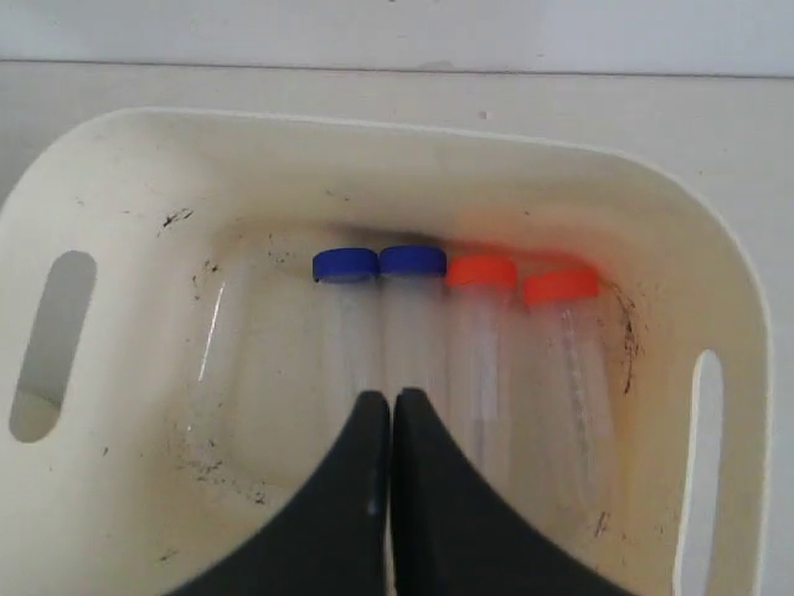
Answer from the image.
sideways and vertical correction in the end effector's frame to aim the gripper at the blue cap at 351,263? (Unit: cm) Move the gripper 2.1 cm left and 3.1 cm down.
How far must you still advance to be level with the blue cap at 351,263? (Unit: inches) 7.6 in or so.
